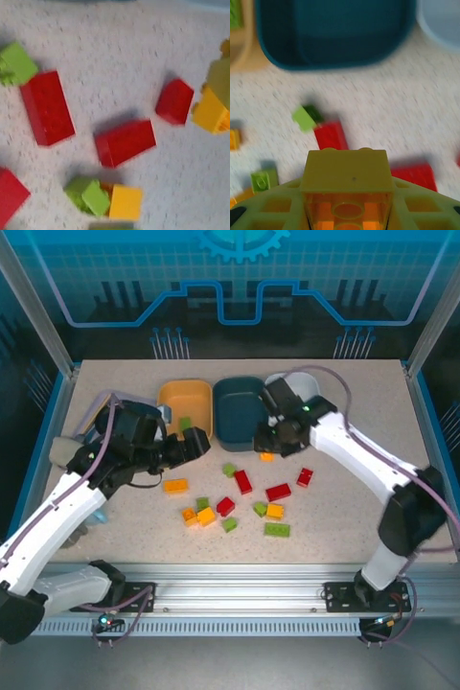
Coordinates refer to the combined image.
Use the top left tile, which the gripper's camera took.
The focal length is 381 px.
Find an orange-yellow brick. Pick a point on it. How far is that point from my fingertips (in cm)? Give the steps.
Where the fingertips would meet: pixel (98, 221), depth ≈ 9.3 cm
Orange-yellow brick: pixel (213, 112), depth ≈ 24.9 cm
Forward = object depth - fingertip depth = 24.9 - 9.3 = 15.6 cm
Right of the fingertips ≈ 7.8 cm
Down from the fingertips ≈ -1.4 cm
Total distance = √(forward² + right² + down²) = √(15.6² + 7.8² + (-1.4)²) = 17.5 cm
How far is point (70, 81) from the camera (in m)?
0.378
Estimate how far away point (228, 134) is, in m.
0.528
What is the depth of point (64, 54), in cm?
37.7
